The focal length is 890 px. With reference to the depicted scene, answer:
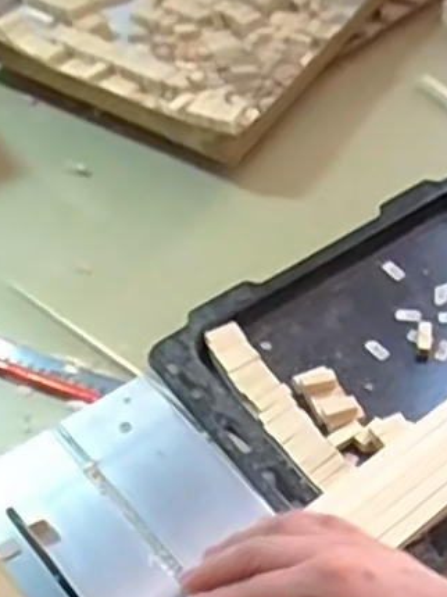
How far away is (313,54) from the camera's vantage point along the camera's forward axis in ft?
2.877

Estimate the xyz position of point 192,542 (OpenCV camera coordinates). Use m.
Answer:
(-0.018, 0.137, 0.495)

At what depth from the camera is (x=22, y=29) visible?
2.947ft

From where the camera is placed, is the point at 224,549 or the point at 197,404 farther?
the point at 197,404

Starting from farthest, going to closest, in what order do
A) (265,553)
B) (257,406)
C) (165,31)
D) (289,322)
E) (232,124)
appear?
(165,31), (232,124), (289,322), (257,406), (265,553)

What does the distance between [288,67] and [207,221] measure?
0.578ft

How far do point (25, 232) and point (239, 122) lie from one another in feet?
0.681

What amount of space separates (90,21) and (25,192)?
194mm

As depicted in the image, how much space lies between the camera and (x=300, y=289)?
740 millimetres

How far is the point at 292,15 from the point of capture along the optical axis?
927mm

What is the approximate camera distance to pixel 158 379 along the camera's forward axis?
0.670 m

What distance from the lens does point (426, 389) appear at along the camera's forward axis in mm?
678

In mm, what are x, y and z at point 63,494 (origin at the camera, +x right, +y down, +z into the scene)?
(-93, 115, 526)

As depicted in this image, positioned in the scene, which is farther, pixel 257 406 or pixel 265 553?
pixel 257 406

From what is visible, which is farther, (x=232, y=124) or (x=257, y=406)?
(x=232, y=124)

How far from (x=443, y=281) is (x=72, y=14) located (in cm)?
44.4

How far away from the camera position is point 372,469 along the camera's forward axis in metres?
0.605

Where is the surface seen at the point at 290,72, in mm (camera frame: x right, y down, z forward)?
(64, -204, 853)

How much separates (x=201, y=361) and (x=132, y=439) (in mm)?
137

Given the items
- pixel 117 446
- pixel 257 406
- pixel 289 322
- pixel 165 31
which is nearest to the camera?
pixel 117 446

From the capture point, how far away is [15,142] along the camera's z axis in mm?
869

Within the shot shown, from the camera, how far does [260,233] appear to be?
0.777m

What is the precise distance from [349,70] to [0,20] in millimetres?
339
